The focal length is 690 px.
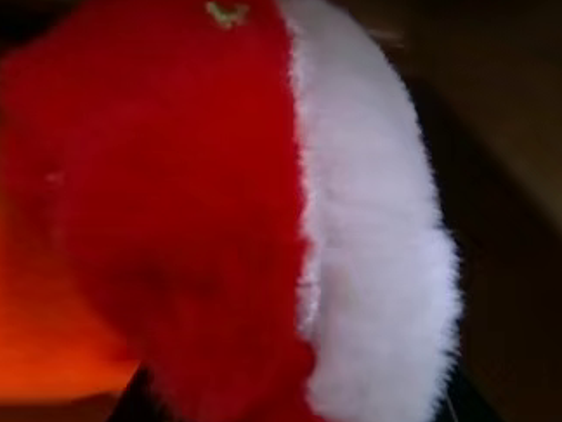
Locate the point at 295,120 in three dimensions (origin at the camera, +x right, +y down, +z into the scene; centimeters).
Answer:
(0.1, -0.8, 6.2)

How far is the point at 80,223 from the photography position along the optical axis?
6.3cm

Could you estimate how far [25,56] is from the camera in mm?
78

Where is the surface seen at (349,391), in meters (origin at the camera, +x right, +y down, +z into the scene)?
(0.006, 0.016, 0.061)

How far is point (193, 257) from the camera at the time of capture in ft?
0.197

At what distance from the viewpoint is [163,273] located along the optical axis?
0.062 metres

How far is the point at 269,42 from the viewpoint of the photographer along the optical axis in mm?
68

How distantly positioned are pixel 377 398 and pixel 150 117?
3.2 cm

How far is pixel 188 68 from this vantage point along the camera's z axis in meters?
0.063

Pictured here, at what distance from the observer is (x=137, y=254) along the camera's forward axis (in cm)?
6.2

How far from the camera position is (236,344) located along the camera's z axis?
60 mm

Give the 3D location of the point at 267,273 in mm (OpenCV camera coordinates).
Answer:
(-1, 5, 59)

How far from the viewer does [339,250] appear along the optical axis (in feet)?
0.198

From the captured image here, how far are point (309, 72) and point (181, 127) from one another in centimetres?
1.5

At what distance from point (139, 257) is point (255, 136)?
15 mm

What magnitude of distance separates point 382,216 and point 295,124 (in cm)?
1.1
